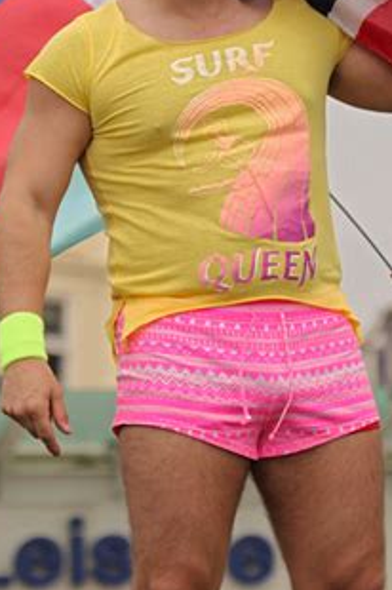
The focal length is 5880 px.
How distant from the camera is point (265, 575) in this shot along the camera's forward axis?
51041mm

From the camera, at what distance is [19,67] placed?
1396 cm

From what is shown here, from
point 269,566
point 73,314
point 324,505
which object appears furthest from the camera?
point 73,314

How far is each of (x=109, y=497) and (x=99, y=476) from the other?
38 centimetres

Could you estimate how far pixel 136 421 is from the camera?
862cm

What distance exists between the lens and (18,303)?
8.81 meters

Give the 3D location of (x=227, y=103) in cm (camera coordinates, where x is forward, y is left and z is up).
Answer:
(875, -5, 28)

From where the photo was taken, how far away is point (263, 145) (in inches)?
344

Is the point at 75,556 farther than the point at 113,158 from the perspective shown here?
Yes

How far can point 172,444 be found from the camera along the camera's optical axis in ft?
28.1

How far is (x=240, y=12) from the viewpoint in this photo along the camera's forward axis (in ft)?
29.4

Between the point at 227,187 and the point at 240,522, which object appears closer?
the point at 227,187

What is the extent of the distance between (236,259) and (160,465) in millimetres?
341

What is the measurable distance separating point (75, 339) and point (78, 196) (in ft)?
152

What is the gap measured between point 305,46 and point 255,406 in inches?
24.9

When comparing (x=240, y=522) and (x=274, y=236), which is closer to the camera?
(x=274, y=236)

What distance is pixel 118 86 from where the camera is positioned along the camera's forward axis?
28.9ft

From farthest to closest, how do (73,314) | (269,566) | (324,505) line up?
(73,314) → (269,566) → (324,505)

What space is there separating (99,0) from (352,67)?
5.18m

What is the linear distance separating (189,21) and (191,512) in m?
0.83

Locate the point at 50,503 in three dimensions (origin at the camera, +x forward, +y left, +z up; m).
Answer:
(52.47, 1.30, -1.86)

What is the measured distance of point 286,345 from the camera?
342 inches

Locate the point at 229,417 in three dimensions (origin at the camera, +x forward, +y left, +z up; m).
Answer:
(8.60, -0.05, -0.18)
